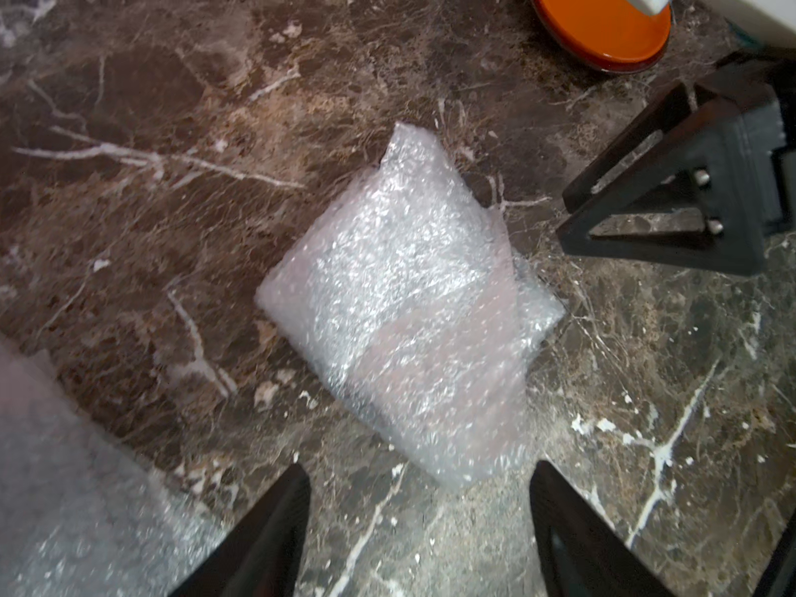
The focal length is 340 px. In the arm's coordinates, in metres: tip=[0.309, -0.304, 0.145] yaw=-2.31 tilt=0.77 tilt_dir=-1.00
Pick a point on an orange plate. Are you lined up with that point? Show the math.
Orange plate: at (616, 38)
Going straight down, the gripper lands at: (375, 434)
Offset right in the picture ≈ 0.222 m
Offset up in the picture ≈ 0.325 m
Picture right, in the arm's axes = (cos(yaw), sin(yaw)) = (cos(-2.31), sin(-2.31)) = (-0.674, -0.739)
Picture up, in the arm's axes = (-sin(yaw), cos(yaw)) = (0.739, -0.674)
Move = offset right * picture right + offset up * picture up = 0.222 * (-0.674, -0.739) + 0.325 * (0.739, -0.674) = (0.091, -0.383) m
New position = tip + move = (0.309, -0.304) + (0.091, -0.383) = (0.400, -0.687) m
Distance to move = sqrt(0.091^2 + (-0.383)^2) = 0.394 m
Lined up (within 0.02 m)? 0.394 >= 0.02, so no
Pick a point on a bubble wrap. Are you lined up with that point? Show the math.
Bubble wrap: at (417, 316)
Going straight down, the gripper lands at: (375, 434)
Offset right in the picture ≈ 0.022 m
Offset up in the picture ≈ 0.062 m
Picture right, in the arm's axes = (cos(yaw), sin(yaw)) = (cos(-2.31), sin(-2.31)) = (-0.674, -0.739)
Picture up, in the arm's axes = (-sin(yaw), cos(yaw)) = (0.739, -0.674)
Move = offset right * picture right + offset up * picture up = 0.022 * (-0.674, -0.739) + 0.062 * (0.739, -0.674) = (0.031, -0.058) m
New position = tip + move = (0.309, -0.304) + (0.031, -0.058) = (0.340, -0.362) m
Distance to move = sqrt(0.031^2 + (-0.058)^2) = 0.066 m
Lined up (within 0.02 m)? 0.066 >= 0.02, so no
